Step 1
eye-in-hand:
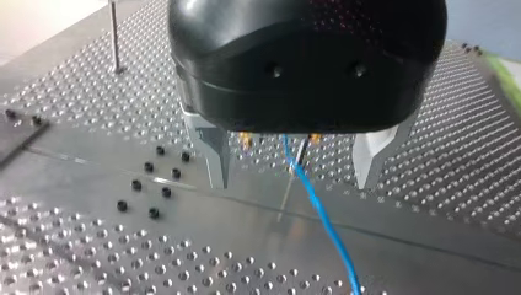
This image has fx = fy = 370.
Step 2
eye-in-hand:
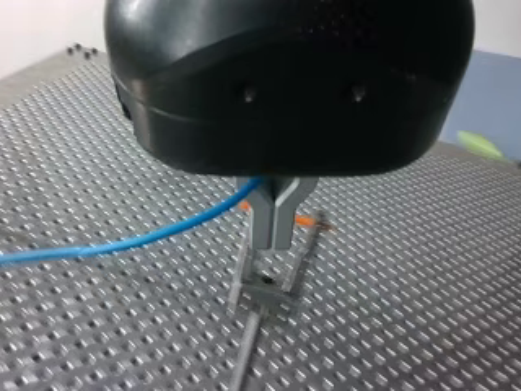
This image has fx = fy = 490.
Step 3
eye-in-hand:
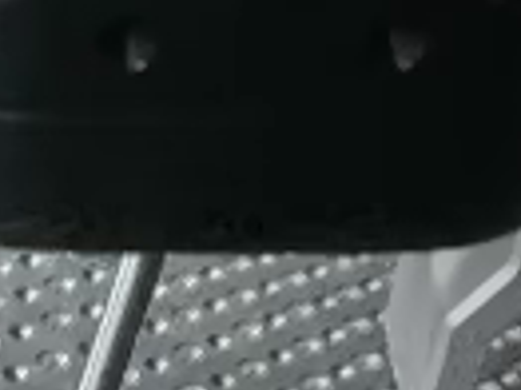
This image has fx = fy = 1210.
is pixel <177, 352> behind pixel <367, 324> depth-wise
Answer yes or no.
no

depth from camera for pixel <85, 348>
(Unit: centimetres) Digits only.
34.0

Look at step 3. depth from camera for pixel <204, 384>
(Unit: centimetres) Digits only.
34.2

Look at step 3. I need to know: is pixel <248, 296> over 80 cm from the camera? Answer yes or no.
no

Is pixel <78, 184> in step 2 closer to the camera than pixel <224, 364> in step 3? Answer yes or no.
no

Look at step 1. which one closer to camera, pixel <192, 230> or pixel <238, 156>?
pixel <192, 230>

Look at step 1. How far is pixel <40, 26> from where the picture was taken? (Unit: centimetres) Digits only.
162.8

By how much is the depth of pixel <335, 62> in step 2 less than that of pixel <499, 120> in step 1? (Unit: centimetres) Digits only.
55.5

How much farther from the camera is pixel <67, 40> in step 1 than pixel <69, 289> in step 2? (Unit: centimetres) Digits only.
21.5

